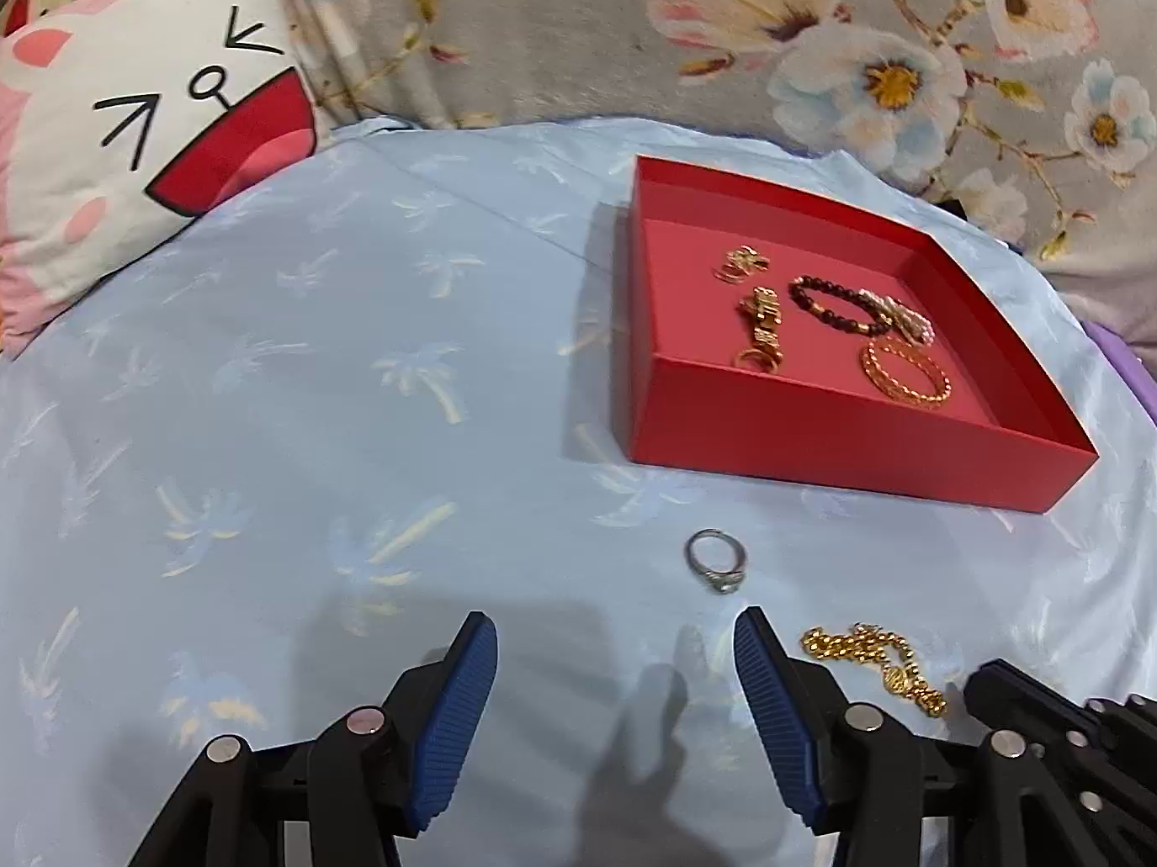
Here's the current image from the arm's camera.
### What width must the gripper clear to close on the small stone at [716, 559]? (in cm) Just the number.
2.3

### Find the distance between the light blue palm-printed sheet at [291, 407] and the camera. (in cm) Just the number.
18.3

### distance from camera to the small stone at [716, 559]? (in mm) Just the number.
169

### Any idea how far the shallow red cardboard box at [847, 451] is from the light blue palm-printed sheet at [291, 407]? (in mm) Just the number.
222

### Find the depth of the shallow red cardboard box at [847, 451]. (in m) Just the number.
0.181

